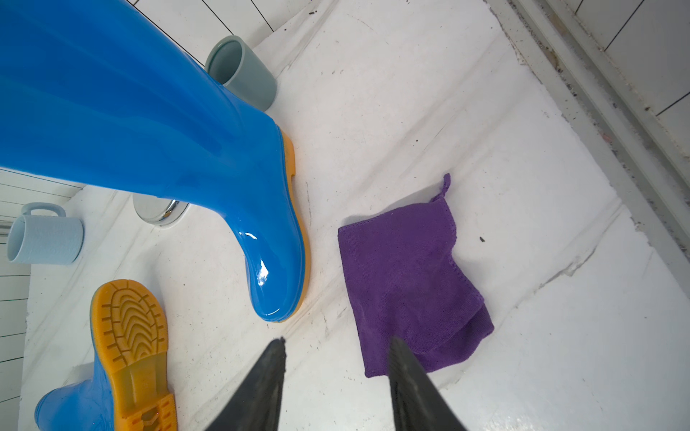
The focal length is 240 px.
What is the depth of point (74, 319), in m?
0.51
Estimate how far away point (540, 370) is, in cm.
20.3
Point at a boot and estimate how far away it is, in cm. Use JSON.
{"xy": [125, 400], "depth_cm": 31.0}
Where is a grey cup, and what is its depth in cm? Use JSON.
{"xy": [250, 79], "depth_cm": 33.0}
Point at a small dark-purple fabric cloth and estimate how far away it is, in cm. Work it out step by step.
Location: (415, 300)
Opposite edges: (349, 298), (458, 267)
Size in the image = √((458 - 349)² + (298 - 267)²) = 113 px
True size ≈ 11.4 cm
Depth = focal length × true size / size in the image = 240 × 11.4 / 113 = 24.2 cm
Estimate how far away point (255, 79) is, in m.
0.34
